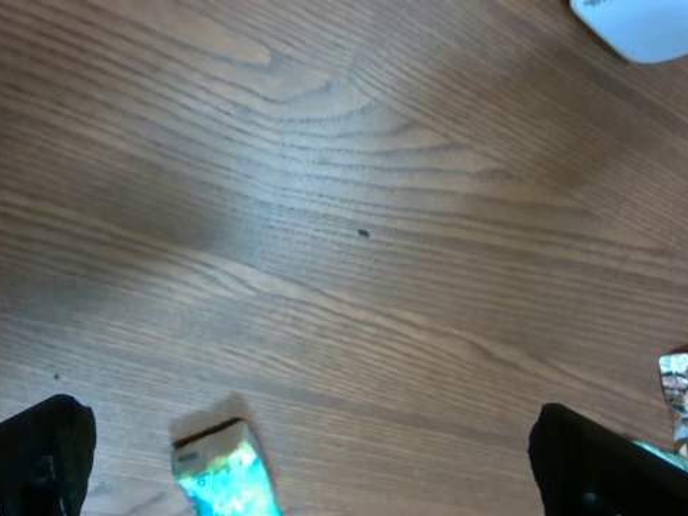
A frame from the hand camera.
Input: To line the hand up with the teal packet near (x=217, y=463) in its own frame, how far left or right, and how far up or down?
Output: Left 2.1 inches; down 6.4 inches.
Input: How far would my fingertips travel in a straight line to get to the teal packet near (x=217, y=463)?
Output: About 8.3 inches.
